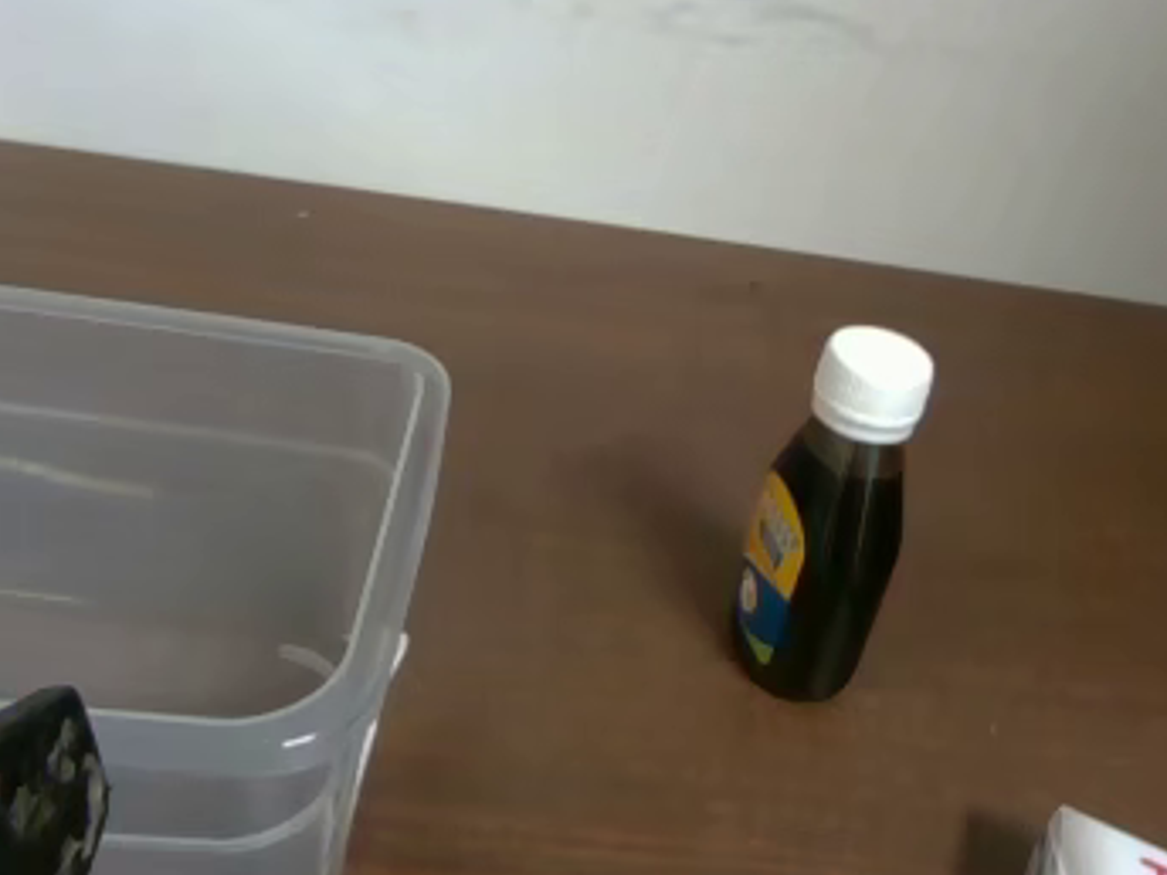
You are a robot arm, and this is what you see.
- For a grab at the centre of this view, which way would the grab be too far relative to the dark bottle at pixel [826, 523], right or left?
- left
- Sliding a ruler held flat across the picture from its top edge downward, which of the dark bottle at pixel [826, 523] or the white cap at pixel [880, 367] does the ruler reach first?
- the white cap
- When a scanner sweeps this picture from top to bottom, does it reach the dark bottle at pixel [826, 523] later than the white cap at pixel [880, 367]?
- yes
